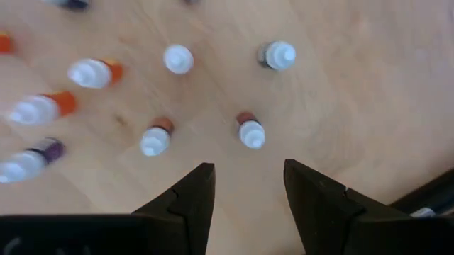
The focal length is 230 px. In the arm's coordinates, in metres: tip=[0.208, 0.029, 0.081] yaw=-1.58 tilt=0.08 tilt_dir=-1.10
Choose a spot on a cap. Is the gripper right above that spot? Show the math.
Cap: pixel (251, 128)
Spot straight below the gripper: (233, 116)
Error right in the picture ≈ 0.010 m
Error up in the picture ≈ -0.002 m
Picture right, in the arm's axes = (cos(yaw), sin(yaw)) = (cos(-1.58), sin(-1.58)) = (-0.009, -1.000)
Picture up, in the arm's axes = (-sin(yaw), cos(yaw)) = (1.000, -0.009)
Move = error right · picture right + error up · picture up = 0.010 · (-0.009, -1.000) + (-0.002) · (1.000, -0.009) = (-0.002, -0.010) m
Goal = tip + move = (0.208, 0.029) + (-0.002, -0.010) = (0.206, 0.019) m
Length of the move = √((-0.002)² + (-0.010)²) = 0.010 m
Lined up (within 0.02 m)? 0.010 < 0.02, so yes
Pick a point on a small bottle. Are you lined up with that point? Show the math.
Small bottle: pixel (41, 108)
Spot straight below the gripper: (233, 116)
Error right in the picture ≈ -0.129 m
Error up in the picture ≈ 0.018 m
Picture right, in the arm's axes = (cos(yaw), sin(yaw)) = (cos(-1.58), sin(-1.58)) = (-0.009, -1.000)
Picture up, in the arm's axes = (-sin(yaw), cos(yaw)) = (1.000, -0.009)
Move = error right · picture right + error up · picture up = -0.129 · (-0.009, -1.000) + 0.018 · (1.000, -0.009) = (0.019, 0.129) m
Goal = tip + move = (0.208, 0.029) + (0.019, 0.129) = (0.227, 0.158) m
Length of the move = √(0.019² + 0.129²) = 0.130 m
Lined up (within 0.02 m)? 0.130 ≥ 0.02, so no
